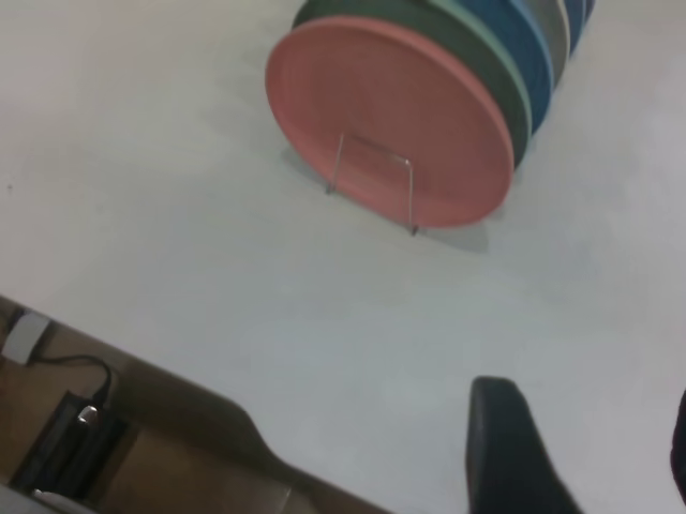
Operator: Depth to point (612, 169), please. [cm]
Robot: Approx. 58.3 centimetres.
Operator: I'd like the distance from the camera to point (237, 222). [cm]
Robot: Approx. 56.6 centimetres.
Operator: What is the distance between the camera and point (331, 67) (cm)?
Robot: Approx. 47.4 centimetres.
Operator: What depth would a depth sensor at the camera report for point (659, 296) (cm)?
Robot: Approx. 53.6 centimetres.
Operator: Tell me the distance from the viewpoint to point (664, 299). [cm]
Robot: Approx. 53.5 centimetres.
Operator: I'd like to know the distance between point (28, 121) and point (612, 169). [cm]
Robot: Approx. 53.2 centimetres.
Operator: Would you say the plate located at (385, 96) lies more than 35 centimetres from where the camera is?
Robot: Yes.
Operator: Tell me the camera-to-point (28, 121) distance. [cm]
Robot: Approx. 60.8 centimetres.
